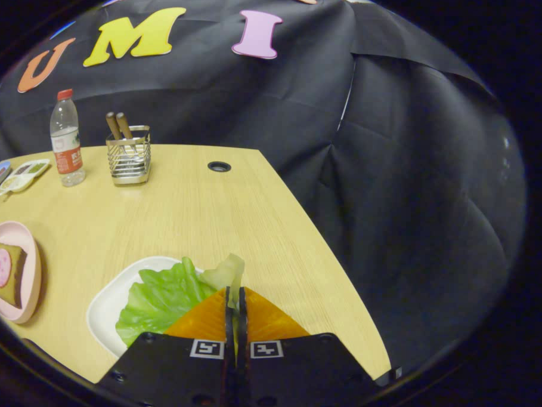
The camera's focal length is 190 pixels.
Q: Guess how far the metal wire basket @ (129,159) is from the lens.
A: Roughly 31.4 centimetres
